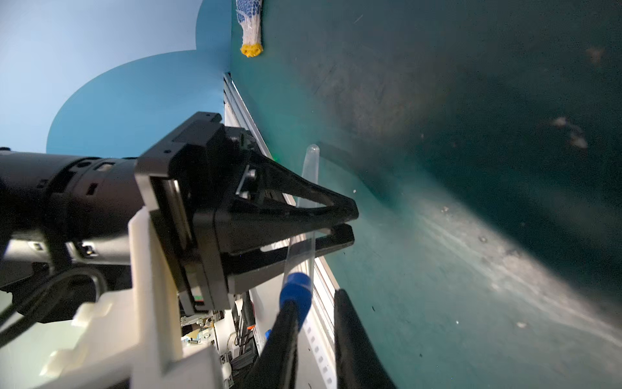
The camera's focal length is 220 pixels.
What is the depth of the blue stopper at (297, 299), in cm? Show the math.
Real span: about 1.4 cm
Opposite edges: (280, 293), (311, 304)
Span in pixels = sqrt((311 - 280)^2 + (304 - 293)^2) = 33 px
Depth = focal length * real span / span in pixels = 220 * 1.4 / 33 = 9.3 cm
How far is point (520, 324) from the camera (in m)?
0.099
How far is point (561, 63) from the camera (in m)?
0.078
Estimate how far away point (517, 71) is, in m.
0.089
